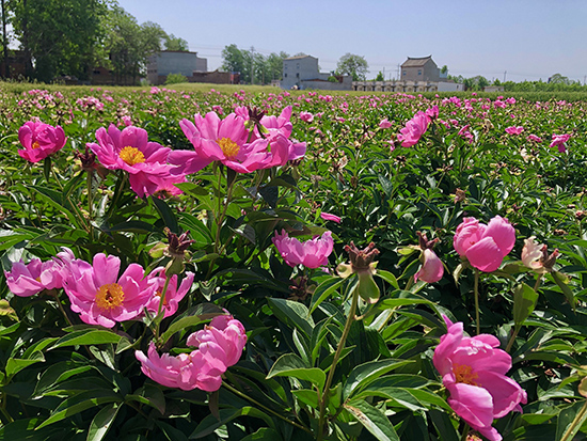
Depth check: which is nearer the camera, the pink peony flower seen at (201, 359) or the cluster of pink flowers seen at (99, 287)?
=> pink peony flower
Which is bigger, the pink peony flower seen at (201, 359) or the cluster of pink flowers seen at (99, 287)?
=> cluster of pink flowers
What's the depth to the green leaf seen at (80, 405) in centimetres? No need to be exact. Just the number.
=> 62
